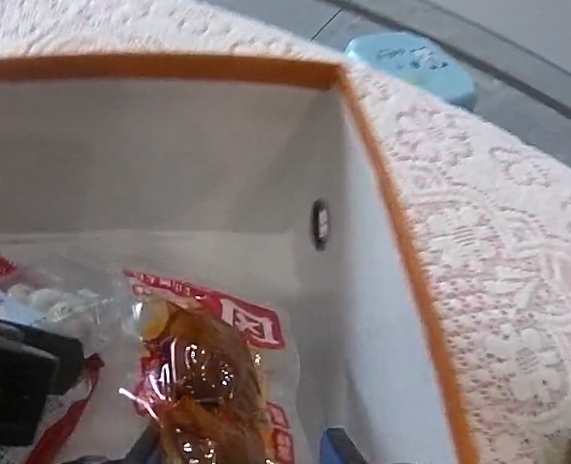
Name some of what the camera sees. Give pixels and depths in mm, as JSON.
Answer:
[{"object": "red meat pack", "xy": [212, 401], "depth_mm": 134}, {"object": "light blue stool", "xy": [413, 63], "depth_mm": 976}]

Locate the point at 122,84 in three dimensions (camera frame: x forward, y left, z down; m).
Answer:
(0.225, 0.065, -0.061)

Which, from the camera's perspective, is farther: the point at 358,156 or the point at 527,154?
the point at 527,154

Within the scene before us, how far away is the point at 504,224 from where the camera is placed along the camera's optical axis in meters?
0.374

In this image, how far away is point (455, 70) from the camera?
99.5 cm

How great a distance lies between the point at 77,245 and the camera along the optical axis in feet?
0.946

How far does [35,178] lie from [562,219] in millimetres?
347

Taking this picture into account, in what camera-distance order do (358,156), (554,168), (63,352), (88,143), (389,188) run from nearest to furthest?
(63,352) < (389,188) < (358,156) < (88,143) < (554,168)

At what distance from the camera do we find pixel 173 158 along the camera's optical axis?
0.262m

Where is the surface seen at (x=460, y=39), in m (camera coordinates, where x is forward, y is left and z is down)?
(1.423, -0.459, -0.512)

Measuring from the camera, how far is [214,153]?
0.866ft

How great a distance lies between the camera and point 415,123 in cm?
42.2

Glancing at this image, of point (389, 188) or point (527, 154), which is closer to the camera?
point (389, 188)

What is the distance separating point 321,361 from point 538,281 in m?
0.170

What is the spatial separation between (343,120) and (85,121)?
0.108 meters

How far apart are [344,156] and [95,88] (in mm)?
105

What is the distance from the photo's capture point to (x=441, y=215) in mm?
366

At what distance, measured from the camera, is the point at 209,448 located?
0.122m
